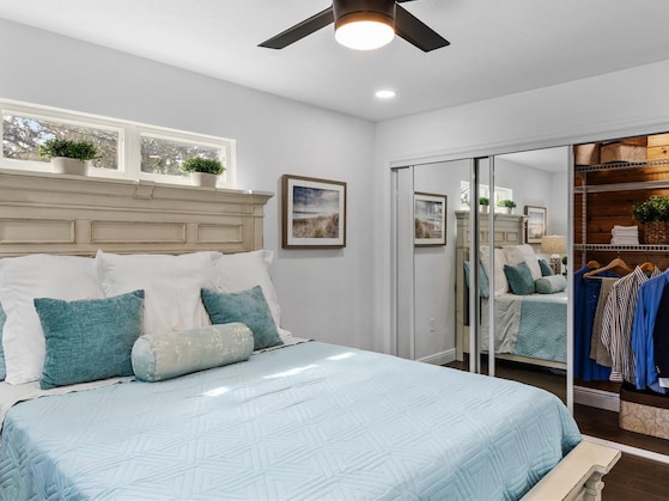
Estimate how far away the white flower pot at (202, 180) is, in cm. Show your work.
Endpoints: (190, 175), (218, 178)
Real span ≈ 19.0 cm
Span in pixels = √((218 - 190)² + (178 - 175)²) = 28 px
Focal length ≈ 470 px
Depth = focal length · real span / span in pixels = 470 · 19.0 / 28 = 318.9 cm
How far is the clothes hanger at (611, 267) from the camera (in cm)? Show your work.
Endpoints: (584, 274), (632, 269)
Real span ≈ 36.5 cm
Span in pixels = √((632 - 584)² + (274 - 269)²) = 48 px
Depth = focal length · real span / span in pixels = 470 · 36.5 / 48 = 357.4 cm
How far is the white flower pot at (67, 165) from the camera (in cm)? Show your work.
Endpoints: (51, 164), (88, 168)
Real span ≈ 20.6 cm
Span in pixels = √((88 - 51)² + (168 - 164)²) = 37 px
Depth = focal length · real span / span in pixels = 470 · 20.6 / 37 = 261.7 cm
